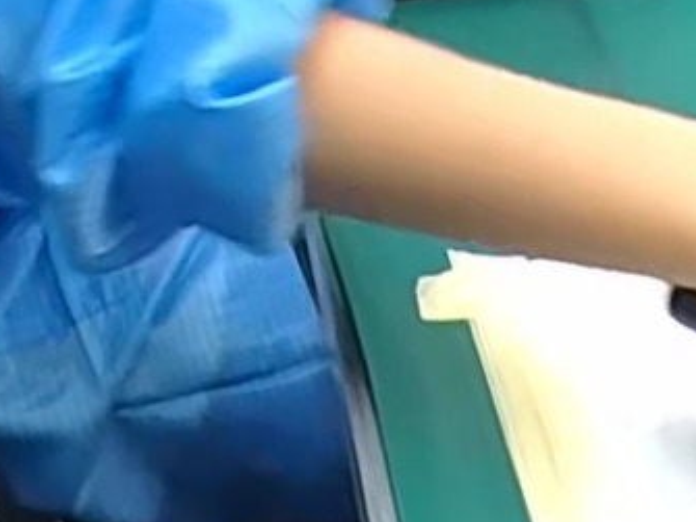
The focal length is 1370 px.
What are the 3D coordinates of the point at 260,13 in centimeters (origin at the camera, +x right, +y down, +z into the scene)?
(-2.4, -6.8, 37.2)

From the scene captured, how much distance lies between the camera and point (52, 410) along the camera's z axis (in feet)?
2.052

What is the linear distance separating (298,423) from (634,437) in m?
0.197

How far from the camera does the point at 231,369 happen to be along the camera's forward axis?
62.1cm

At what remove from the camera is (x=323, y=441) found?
2.038 ft

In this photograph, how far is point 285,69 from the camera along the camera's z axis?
1.237ft

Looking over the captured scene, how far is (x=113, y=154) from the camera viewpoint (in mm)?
385

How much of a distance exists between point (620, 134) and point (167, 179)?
5.01 inches

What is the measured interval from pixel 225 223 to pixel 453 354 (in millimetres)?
127

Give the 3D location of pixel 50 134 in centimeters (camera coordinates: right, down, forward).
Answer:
(-8.6, -3.7, 39.2)

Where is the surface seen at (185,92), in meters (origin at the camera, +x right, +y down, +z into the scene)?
(-0.043, -0.045, 0.362)

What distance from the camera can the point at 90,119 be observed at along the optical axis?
38.2 centimetres

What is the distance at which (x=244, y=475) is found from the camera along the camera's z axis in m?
0.627

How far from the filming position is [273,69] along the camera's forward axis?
1.235 ft

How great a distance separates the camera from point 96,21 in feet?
1.264
